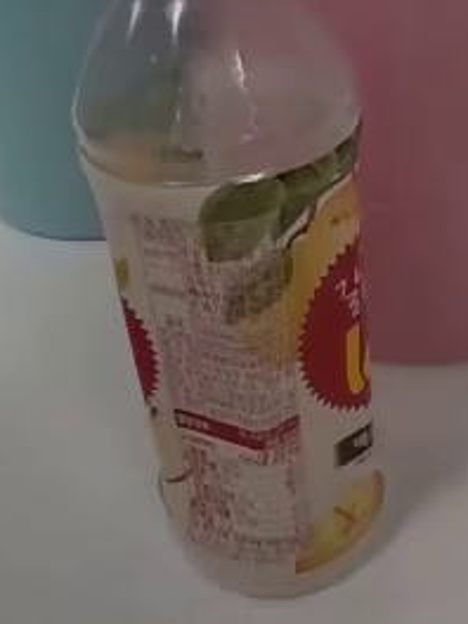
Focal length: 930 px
Distance between the bottle at pixel x=239, y=235 and pixel x=310, y=1 please

About 9.8 cm.

Depth to the bottle at pixel x=239, y=235, please.

I'd estimate 20.3 cm.

How far is pixel x=164, y=414 from where the picture was taken?

Looks like 25.2 cm.

What's the spatial distance between pixel x=334, y=476 and pixel x=310, y=580?

Around 3.4 cm, point to point.

